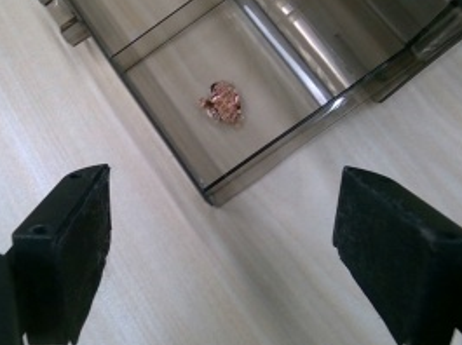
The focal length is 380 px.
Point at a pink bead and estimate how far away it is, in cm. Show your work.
Location: (222, 100)
Edge pixels: (210, 93), (241, 115)
Apparent size = sqrt((241 - 210)**2 + (115 - 93)**2) = 38 px
True size ~ 1.8 cm
Depth = focal length * true size / apparent size = 380 * 1.8 / 38 = 18.0 cm
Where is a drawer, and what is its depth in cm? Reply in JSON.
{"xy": [271, 67], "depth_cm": 17.9}
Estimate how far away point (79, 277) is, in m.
0.077
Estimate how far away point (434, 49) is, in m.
0.125
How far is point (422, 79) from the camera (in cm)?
17.3
